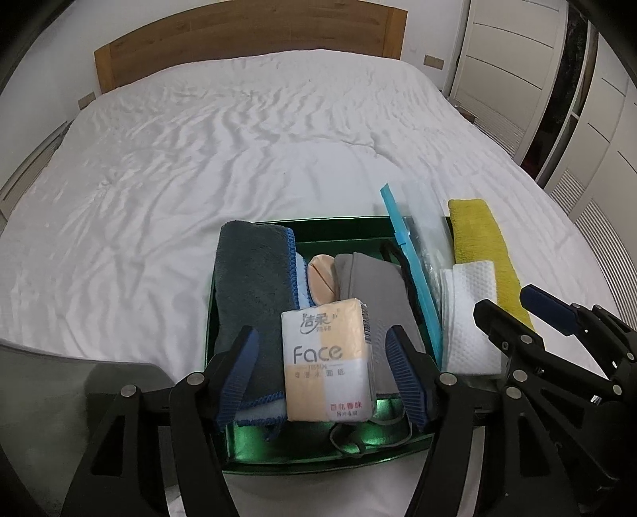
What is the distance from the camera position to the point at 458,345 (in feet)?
0.530

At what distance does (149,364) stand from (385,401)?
197mm

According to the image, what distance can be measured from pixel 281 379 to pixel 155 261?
0.180 m

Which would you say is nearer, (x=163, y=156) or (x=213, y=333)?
(x=213, y=333)

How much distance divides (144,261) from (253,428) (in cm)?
19.6

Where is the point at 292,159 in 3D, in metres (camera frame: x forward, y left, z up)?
(0.335, 0.038, 0.161)

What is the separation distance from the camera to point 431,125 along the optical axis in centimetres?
47.4

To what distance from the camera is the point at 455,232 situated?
0.701 ft

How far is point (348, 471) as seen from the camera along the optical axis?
5.02 inches

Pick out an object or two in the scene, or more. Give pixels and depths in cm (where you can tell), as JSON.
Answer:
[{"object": "dark grey towel", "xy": [250, 286], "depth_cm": 17.2}, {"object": "grey cloth", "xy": [366, 278], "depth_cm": 18.2}, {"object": "green tray", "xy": [339, 226], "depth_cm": 23.9}, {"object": "wooden headboard", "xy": [247, 35]}, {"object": "tissue pack", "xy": [327, 358], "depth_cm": 13.5}]

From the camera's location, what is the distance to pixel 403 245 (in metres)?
0.220

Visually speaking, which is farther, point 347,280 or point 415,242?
point 415,242

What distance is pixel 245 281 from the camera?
0.174 m

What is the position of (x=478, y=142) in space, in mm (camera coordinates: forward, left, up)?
(451, -397, 315)

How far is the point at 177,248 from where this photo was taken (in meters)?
0.224

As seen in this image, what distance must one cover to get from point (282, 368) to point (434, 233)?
0.189m

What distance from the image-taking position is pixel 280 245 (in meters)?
0.193

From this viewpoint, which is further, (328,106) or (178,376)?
(328,106)
